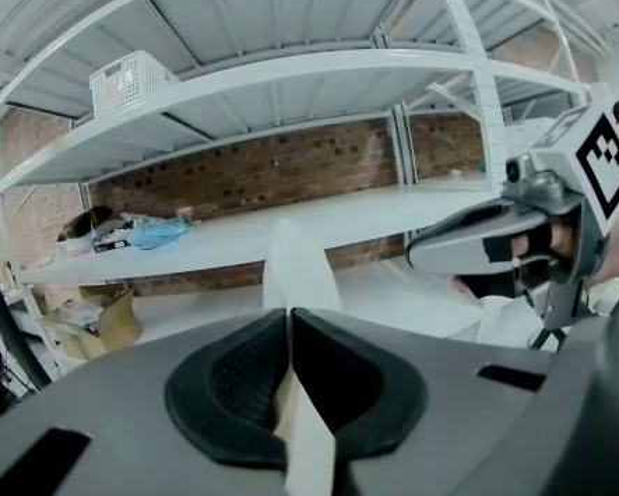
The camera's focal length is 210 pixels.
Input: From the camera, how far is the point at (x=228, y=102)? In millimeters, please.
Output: roughly 529 mm
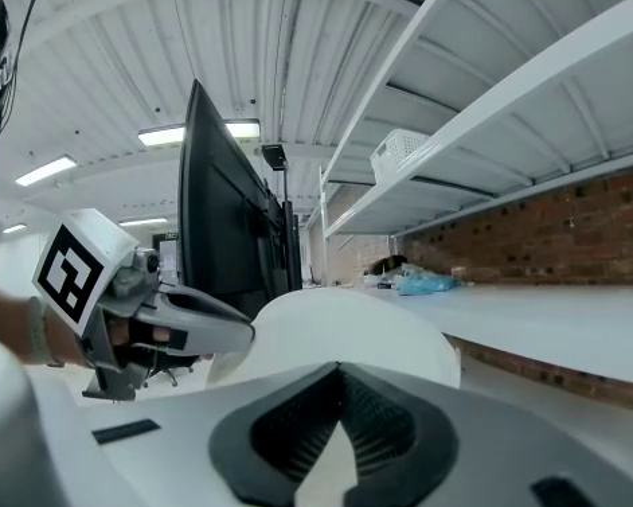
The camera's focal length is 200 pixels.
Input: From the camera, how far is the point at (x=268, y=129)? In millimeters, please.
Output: roughly 2238 mm
